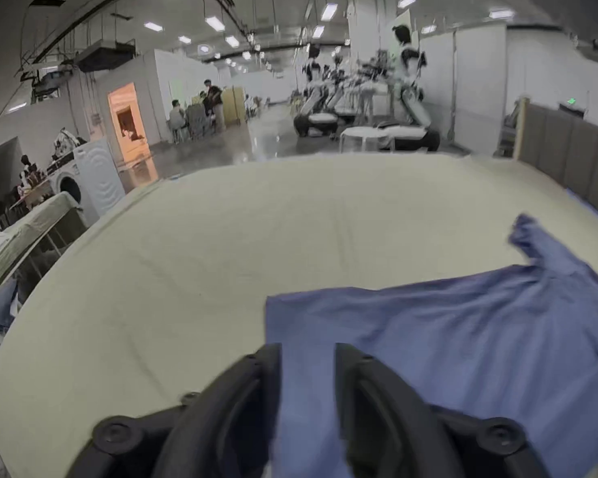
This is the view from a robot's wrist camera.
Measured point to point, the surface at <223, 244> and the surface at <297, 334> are 25 centimetres apart.
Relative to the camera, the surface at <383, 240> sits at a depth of 38 centimetres.
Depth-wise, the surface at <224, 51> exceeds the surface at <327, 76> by 236 centimetres.
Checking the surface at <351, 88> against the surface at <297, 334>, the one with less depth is the surface at <297, 334>.
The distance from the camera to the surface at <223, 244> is 42 centimetres.
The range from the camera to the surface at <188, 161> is 366 centimetres.
